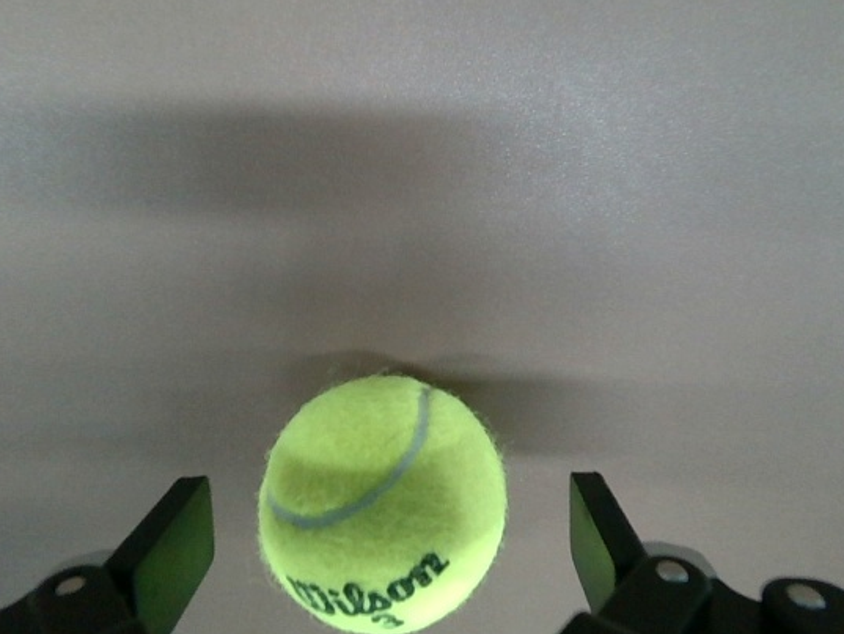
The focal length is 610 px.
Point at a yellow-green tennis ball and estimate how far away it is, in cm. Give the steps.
Pixel: (384, 496)
Opposite edges: (272, 450), (492, 560)
Size in pixels = √((492 - 272)² + (560 - 450)²) = 246 px
Real size ≈ 6.4 cm
Distance = focal length · real size / size in pixels = 610 · 6.4 / 246 = 15.9 cm
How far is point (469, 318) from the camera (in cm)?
19.5
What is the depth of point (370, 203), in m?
0.187
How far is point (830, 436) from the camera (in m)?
0.205
